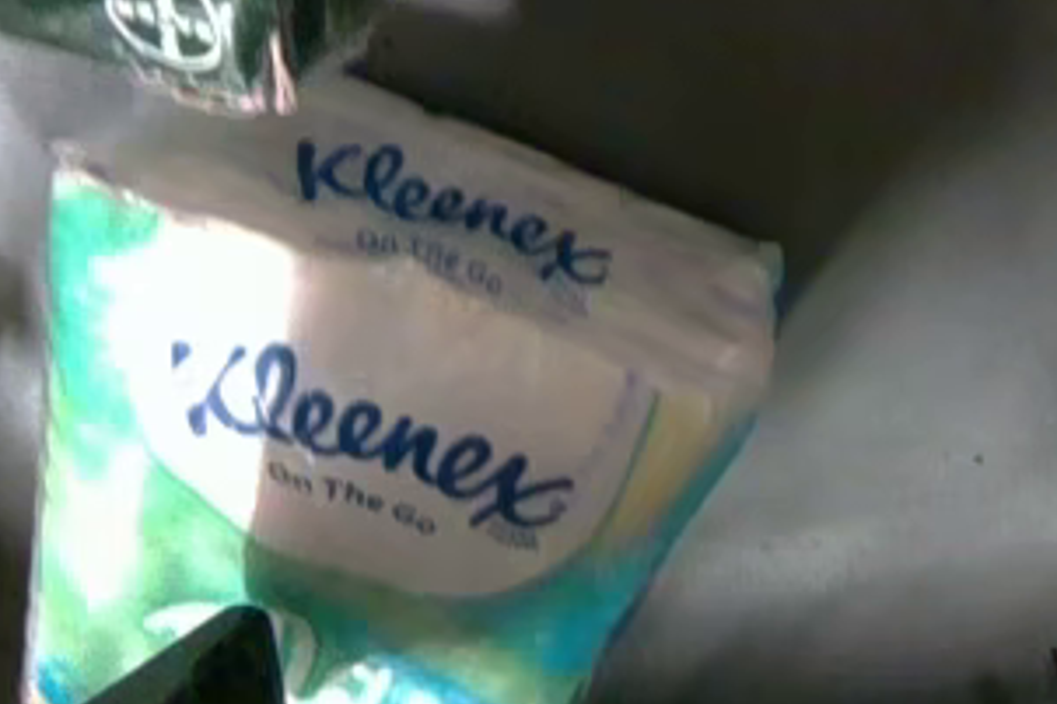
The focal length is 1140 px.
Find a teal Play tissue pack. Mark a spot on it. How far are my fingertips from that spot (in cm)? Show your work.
Where the fingertips would meet: pixel (644, 675), depth ~ 9.5 cm
Teal Play tissue pack: pixel (411, 355), depth ~ 8.1 cm
Ahead = object depth - fingertip depth = 8.1 - 9.5 = -1.4 cm
Right of the fingertips ~ -1.6 cm
Down from the fingertips ~ -2.8 cm
Total distance = sqrt(ahead**2 + right**2 + down**2) = sqrt((-1.4)**2 + (-1.6)**2 + (-2.8)**2) = 3.5 cm
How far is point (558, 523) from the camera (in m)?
0.086
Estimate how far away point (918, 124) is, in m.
0.093
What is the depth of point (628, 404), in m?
0.082
